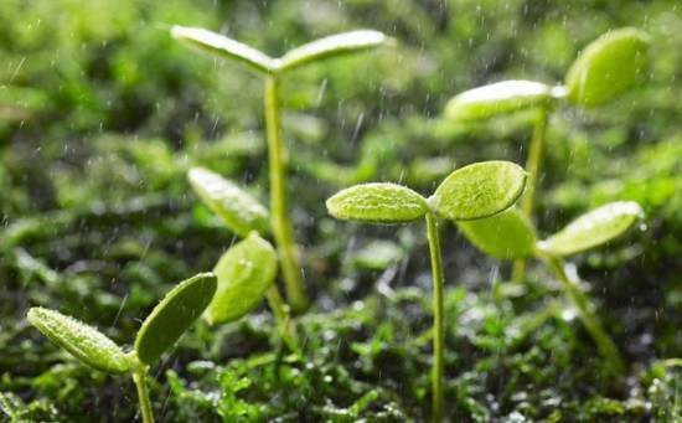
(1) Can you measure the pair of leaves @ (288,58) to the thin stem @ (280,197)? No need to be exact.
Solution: They're about 1 inch apart.
